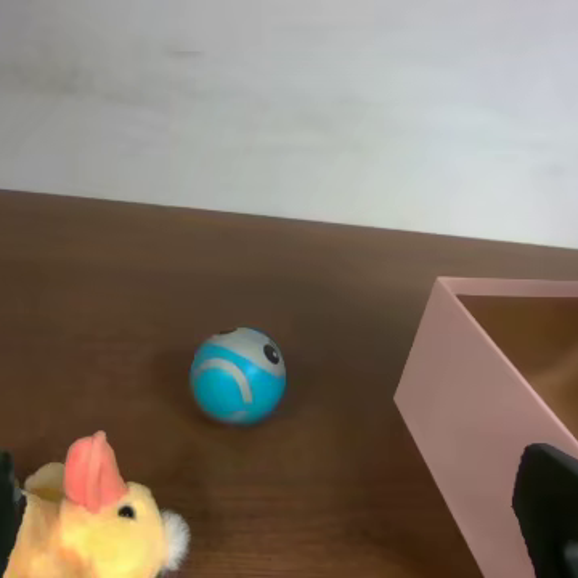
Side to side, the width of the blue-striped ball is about 5.6 cm.
